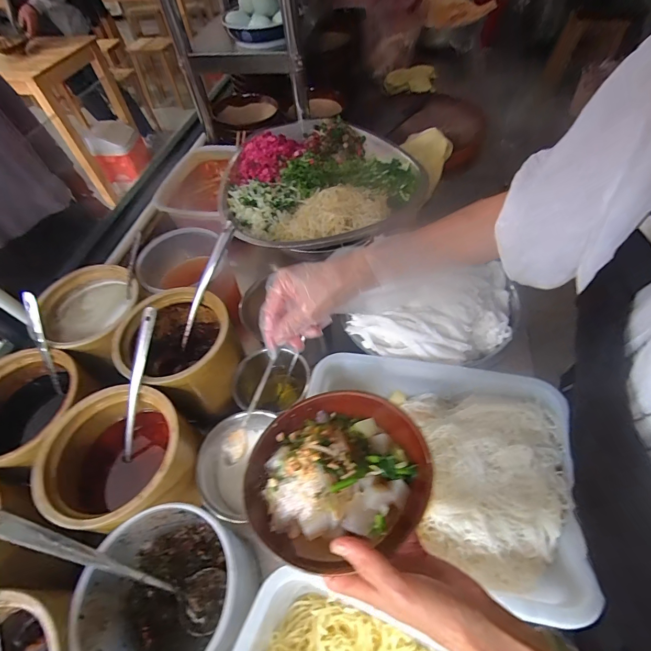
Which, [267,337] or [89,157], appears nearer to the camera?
[267,337]

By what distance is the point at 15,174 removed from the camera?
0.768 metres

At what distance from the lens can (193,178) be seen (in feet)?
3.020

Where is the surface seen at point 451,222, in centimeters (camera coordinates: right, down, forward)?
(14.1, -11.5, 40.5)

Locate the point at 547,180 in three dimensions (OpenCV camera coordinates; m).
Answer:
(0.192, -0.126, 0.312)

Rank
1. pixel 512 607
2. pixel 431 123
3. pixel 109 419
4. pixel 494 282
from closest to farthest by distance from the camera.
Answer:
1. pixel 512 607
2. pixel 109 419
3. pixel 494 282
4. pixel 431 123

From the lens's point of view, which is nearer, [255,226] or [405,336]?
[405,336]

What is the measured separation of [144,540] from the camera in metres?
0.427

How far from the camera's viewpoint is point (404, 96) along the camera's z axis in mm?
1338

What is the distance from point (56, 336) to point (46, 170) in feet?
1.854

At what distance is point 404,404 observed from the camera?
55.0 centimetres

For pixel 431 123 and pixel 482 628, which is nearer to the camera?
pixel 482 628

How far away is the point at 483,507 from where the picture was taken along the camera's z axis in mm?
416

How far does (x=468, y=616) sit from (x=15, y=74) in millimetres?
2735

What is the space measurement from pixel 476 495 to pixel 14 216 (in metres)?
1.012

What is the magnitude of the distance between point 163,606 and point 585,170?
2.006 feet

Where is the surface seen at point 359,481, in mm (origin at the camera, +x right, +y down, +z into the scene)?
(32, 147, 341)

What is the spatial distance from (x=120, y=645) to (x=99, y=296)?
48.1cm

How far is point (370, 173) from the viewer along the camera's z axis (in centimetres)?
75.6

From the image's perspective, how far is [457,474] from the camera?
1.403 feet

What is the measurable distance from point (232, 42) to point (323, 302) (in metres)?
0.793

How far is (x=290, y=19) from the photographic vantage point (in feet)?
2.704

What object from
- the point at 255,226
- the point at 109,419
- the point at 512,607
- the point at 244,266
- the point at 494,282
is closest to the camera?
the point at 512,607
